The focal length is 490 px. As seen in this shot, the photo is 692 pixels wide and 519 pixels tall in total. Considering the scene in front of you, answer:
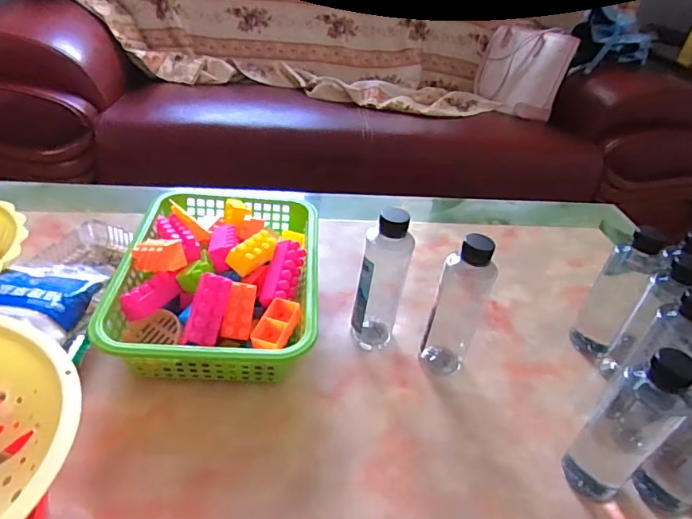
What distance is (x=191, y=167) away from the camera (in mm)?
1300

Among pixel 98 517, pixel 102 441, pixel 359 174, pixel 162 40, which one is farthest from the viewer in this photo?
pixel 162 40

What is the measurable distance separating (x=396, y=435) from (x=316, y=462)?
0.089m

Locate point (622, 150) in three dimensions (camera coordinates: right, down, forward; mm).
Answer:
(763, -302, 1348)

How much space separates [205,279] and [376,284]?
18.2 centimetres

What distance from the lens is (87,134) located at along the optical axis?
1.184 meters

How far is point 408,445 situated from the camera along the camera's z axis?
19.49 inches

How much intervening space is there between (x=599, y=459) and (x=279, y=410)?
1.022 feet

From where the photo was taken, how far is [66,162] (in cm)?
118.5

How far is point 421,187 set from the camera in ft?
4.373

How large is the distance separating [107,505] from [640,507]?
0.487 m

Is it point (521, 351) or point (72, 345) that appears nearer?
point (72, 345)

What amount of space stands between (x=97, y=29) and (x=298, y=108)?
23.97 inches

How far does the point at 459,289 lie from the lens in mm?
600

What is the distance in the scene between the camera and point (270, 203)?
2.267 feet

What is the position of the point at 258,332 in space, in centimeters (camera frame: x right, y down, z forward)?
(-9.3, 7.7, 51.7)

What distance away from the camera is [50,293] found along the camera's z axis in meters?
0.522

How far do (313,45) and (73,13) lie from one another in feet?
2.299

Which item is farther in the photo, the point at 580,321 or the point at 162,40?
the point at 162,40

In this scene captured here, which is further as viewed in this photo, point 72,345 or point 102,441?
point 72,345

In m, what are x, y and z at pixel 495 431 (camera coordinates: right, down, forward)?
(0.159, 0.183, 0.519)

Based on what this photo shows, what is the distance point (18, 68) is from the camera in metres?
1.195

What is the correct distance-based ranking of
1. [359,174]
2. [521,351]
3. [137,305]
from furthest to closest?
[359,174]
[521,351]
[137,305]
